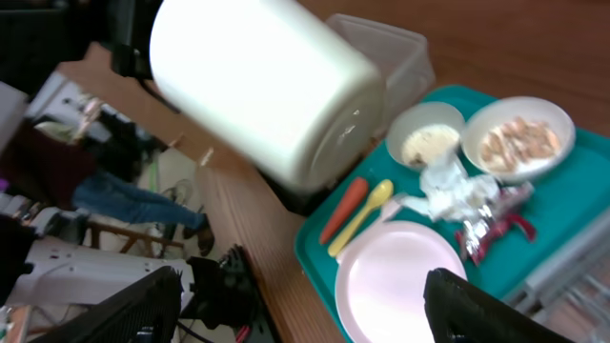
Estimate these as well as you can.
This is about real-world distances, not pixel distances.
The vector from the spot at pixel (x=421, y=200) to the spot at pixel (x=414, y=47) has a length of 282 millimetres.
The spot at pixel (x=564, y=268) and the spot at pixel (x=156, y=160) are 3796 millimetres apart.
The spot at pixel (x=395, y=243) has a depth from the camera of 468 millimetres.
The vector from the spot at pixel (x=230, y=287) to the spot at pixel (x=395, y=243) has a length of 281 millimetres.
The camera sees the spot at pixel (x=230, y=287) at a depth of 520 millimetres.
